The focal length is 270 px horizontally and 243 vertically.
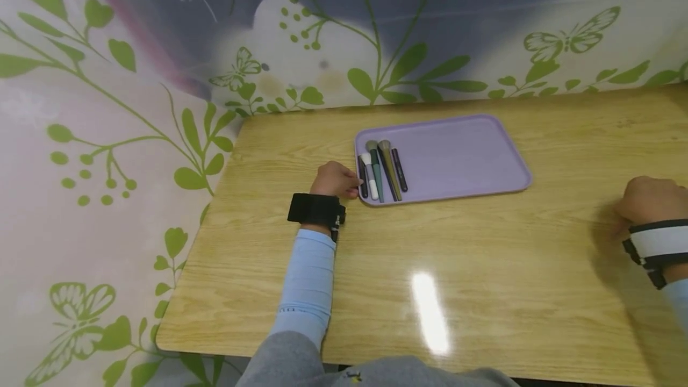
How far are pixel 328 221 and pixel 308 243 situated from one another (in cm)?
4.8

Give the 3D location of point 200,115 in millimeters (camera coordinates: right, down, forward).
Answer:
(-285, -172, 536)

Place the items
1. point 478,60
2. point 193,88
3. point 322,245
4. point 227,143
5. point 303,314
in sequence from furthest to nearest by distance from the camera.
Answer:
point 227,143 > point 193,88 > point 478,60 > point 322,245 > point 303,314

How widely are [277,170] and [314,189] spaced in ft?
0.658

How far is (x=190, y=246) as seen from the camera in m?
0.510

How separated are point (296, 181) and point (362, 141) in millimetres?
172

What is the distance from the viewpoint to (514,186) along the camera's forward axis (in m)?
0.473

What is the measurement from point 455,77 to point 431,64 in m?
0.060

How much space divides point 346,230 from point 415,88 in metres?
0.363

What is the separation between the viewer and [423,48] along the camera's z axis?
0.491 m

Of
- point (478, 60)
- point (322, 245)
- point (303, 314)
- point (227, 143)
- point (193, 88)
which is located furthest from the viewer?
point (227, 143)

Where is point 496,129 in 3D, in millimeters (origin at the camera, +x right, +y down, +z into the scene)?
(306, -144, 544)

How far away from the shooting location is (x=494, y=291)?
38.8cm

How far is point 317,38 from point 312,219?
0.368 meters

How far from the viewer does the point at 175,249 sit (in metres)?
0.470

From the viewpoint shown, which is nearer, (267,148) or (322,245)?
(322,245)

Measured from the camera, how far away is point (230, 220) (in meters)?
0.541

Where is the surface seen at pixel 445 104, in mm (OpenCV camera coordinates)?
(244, -240, 653)

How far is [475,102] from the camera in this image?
63.6cm

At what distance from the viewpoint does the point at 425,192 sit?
1.626 ft

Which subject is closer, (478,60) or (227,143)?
(478,60)

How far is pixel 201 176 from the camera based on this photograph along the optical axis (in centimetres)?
53.3

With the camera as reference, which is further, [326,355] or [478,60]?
[478,60]
